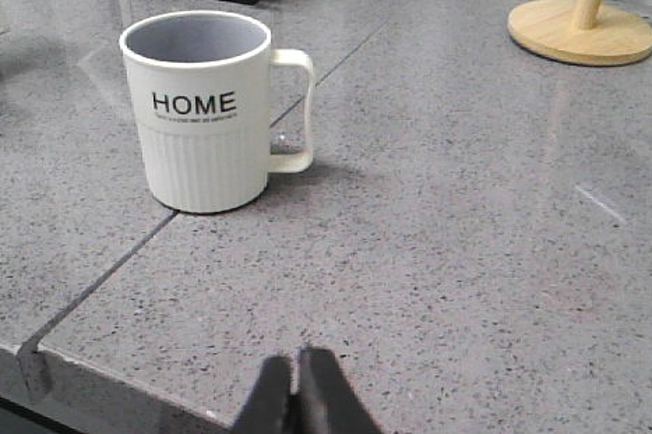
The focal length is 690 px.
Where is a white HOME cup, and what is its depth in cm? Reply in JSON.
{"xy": [197, 66], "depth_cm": 34.3}
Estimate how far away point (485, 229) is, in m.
0.39
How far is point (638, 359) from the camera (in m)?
0.31
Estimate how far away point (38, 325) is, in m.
0.33
